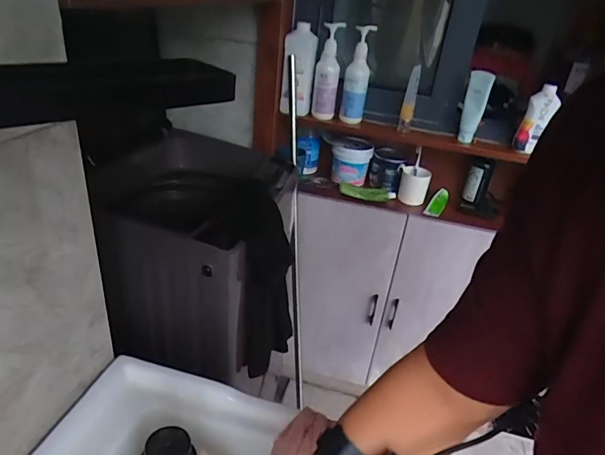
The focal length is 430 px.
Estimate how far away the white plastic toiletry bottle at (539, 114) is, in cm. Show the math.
Edge pixels: (555, 85), (515, 150)
Actual size ≈ 18.9 cm
Size in the image = sqrt((555 - 515)^2 + (150 - 85)^2) = 76 px
Distance = focal length * actual size / size in the image = 430 * 18.9 / 76 = 106.9 cm
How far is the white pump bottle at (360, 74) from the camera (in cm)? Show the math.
Edge pixels: (367, 24), (349, 124)
Actual size ≈ 27.1 cm
Size in the image = sqrt((367 - 349)^2 + (124 - 24)^2) = 102 px
Distance = focal length * actual size / size in the image = 430 * 27.1 / 102 = 114.2 cm
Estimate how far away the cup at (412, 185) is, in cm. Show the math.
Edge pixels: (413, 165), (413, 206)
Actual size ≈ 12.3 cm
Size in the image = 206 - 165 = 41 px
Distance = focal length * actual size / size in the image = 430 * 12.3 / 41 = 129.0 cm
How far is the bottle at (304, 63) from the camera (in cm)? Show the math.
Edge pixels: (299, 21), (288, 114)
Actual size ≈ 25.6 cm
Size in the image = sqrt((299 - 288)^2 + (114 - 21)^2) = 94 px
Distance = focal length * actual size / size in the image = 430 * 25.6 / 94 = 117.1 cm
